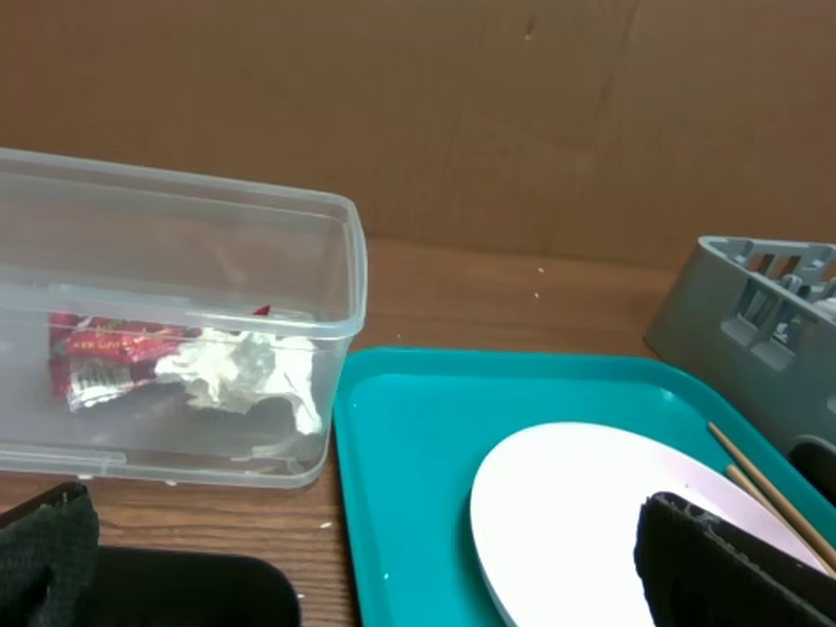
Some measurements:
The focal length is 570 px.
Operator: How far away from the fingertips is the white dish at pixel (570, 476), in cm? Use a full sentence.
Robot: From the fingertips, the distance to the white dish at pixel (570, 476) comes to 27.5 centimeters.
Operator: How far sideways must you move the gripper to be aligned with the teal tray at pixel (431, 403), in cm? Use a full sentence.
Robot: Taken left-right from the claw, the teal tray is located 4.2 centimeters right.
Operator: Along the approach direction, how far is the teal tray past the fingertips, in cm? Use a full sentence.
Robot: For the fingertips to be even with the teal tray, the arm must advance 25.2 centimeters.
